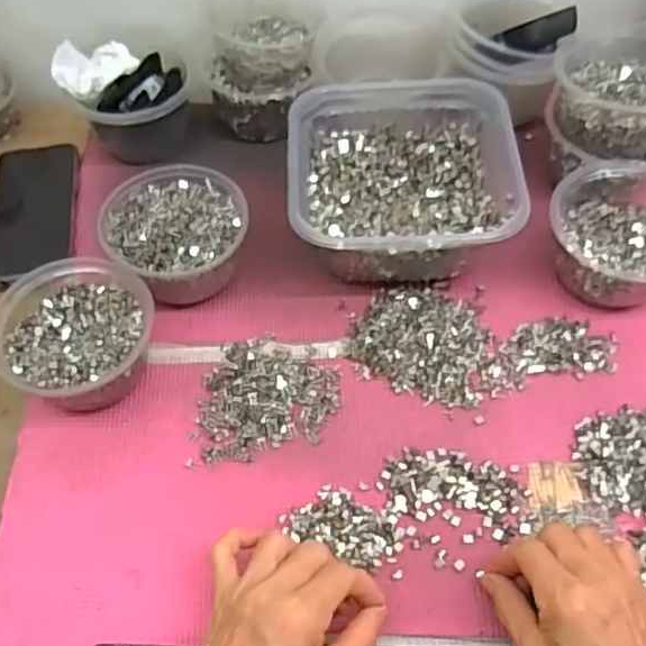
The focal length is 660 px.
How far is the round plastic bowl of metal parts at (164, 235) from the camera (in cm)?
54.0
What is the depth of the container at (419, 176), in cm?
54.3
